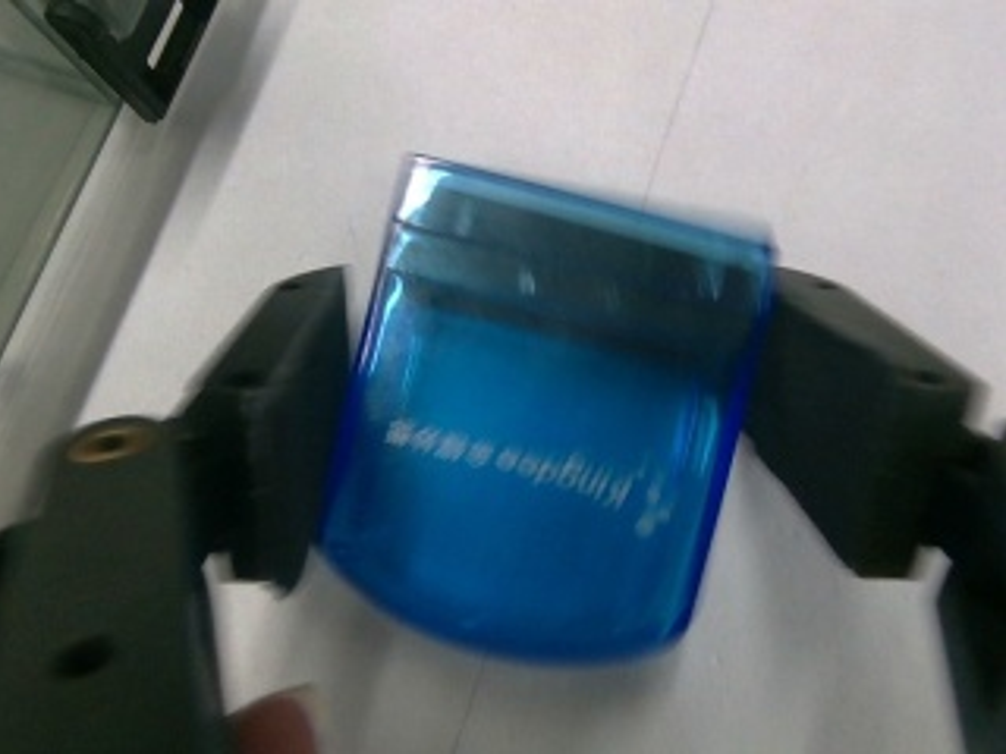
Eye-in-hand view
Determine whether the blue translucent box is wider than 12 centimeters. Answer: no
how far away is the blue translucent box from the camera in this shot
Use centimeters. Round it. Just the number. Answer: 8
